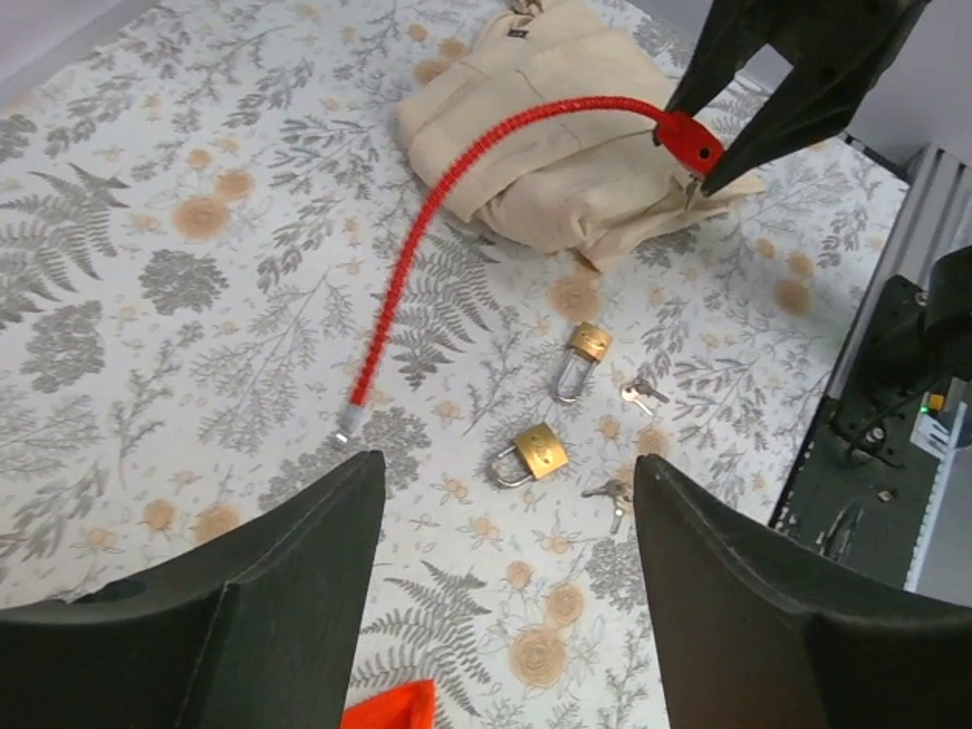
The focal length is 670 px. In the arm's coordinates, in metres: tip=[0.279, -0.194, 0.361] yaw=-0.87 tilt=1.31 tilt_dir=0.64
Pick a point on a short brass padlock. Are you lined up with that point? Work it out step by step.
Short brass padlock: at (540, 452)
Spot straight below the gripper: (410, 614)
Gap right in the image ≈ 0.090 m
Gap up in the image ≈ 0.118 m
Image right, in the arm's axes = (cos(yaw), sin(yaw)) = (cos(-0.87), sin(-0.87)) = (0.645, -0.764)
Image up, in the arm's axes = (-sin(yaw), cos(yaw)) = (0.764, 0.645)
Move = gap right × image right + gap up × image up = 0.090 × (0.645, -0.764) + 0.118 × (0.764, 0.645) = (0.148, 0.007) m
New position = tip + move = (0.279, -0.194) + (0.148, 0.007) = (0.427, -0.187) m
Distance to move = √(0.148² + 0.007²) = 0.148 m
Lined up (within 0.02 m)? 0.148 ≥ 0.02, so no
